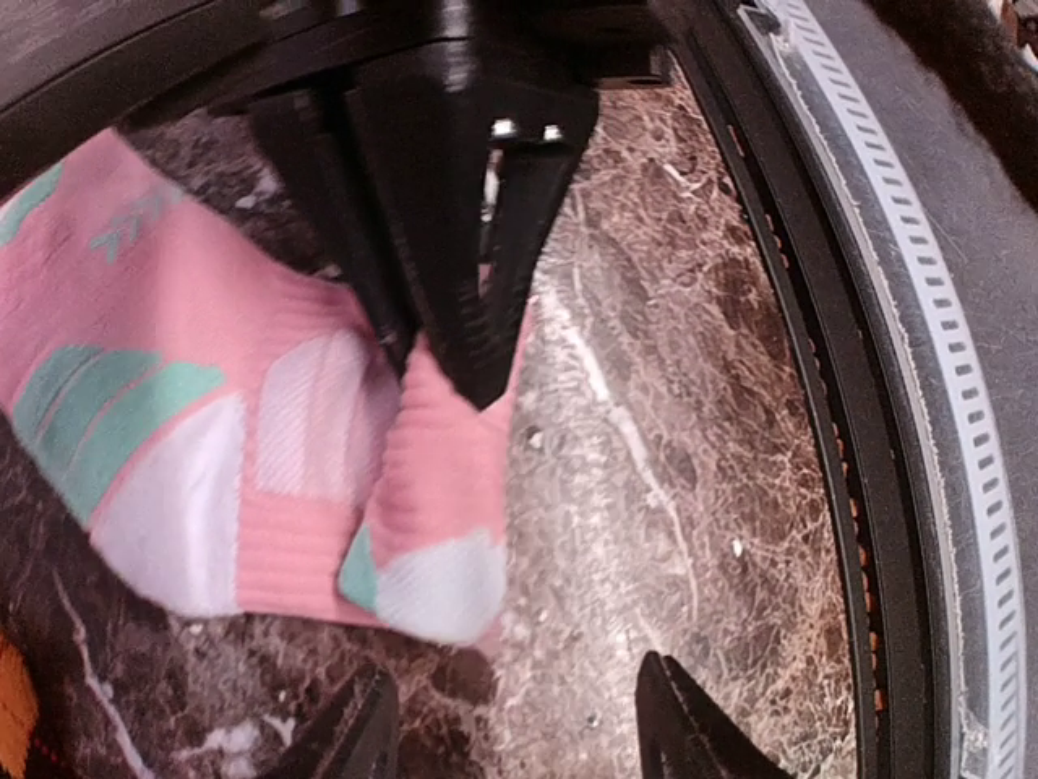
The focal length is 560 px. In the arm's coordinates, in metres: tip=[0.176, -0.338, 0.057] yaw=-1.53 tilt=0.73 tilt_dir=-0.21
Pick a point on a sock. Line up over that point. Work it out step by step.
Sock: pixel (203, 396)
Where the gripper would land: (481, 648)
Gap right in the image ≈ -0.071 m
Gap up in the image ≈ 0.060 m
Image right, in the arm's axes = (cos(yaw), sin(yaw)) = (cos(-1.53), sin(-1.53)) = (0.041, -0.999)
Image up, in the arm's axes = (-sin(yaw), cos(yaw)) = (0.999, 0.041)
Move = gap right * image right + gap up * image up = -0.071 * (0.041, -0.999) + 0.060 * (0.999, 0.041) = (0.057, 0.073) m
Target = tip + move = (0.176, -0.338) + (0.057, 0.073) = (0.233, -0.265) m
Length of the move = sqrt(0.057^2 + 0.073^2) = 0.093 m
Already lined up (within 0.02 m)? 0.093 >= 0.02, so no
